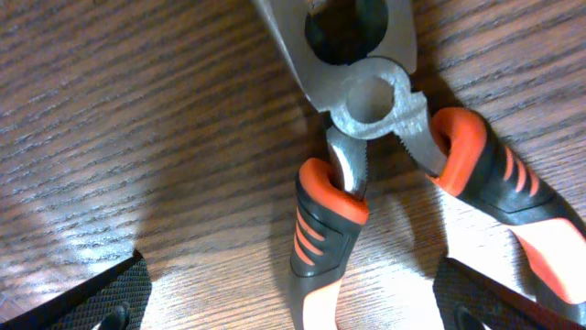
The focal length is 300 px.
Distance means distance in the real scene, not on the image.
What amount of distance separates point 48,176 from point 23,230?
24 mm

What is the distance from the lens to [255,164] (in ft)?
0.258

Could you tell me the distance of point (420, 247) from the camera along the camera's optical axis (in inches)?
3.66

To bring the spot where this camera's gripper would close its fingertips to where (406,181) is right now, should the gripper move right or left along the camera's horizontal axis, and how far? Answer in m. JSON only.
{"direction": "right", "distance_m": 0.032}

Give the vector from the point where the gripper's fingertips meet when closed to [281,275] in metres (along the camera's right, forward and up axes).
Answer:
(-0.003, 0.004, -0.002)

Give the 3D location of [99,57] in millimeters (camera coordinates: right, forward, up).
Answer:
(-43, 66, 24)

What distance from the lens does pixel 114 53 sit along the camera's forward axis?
0.065 metres

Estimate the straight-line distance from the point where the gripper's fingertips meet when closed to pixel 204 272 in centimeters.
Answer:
2.8

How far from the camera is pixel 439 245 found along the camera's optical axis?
0.304ft

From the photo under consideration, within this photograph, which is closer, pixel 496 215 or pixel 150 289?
pixel 496 215

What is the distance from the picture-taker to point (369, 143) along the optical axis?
0.076 m

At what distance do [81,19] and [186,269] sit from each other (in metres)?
0.075

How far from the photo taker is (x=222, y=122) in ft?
0.241

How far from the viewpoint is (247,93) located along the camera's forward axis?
70 mm

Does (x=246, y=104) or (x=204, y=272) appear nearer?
(x=246, y=104)

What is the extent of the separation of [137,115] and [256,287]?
0.218 ft

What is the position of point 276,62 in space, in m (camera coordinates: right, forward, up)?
(-0.003, 0.067, 0.023)

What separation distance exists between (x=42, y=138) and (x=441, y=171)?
0.317ft

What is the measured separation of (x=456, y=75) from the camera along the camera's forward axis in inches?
2.69

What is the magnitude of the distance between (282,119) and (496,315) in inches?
2.65

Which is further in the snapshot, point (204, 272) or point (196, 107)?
point (204, 272)

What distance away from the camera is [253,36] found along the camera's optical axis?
6.4cm

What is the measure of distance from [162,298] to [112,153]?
56 millimetres

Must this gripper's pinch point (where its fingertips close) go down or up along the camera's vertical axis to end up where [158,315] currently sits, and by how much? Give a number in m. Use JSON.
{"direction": "down", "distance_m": 0.021}

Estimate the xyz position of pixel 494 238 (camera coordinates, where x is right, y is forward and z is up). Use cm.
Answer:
(6.4, 9.2, -2.3)
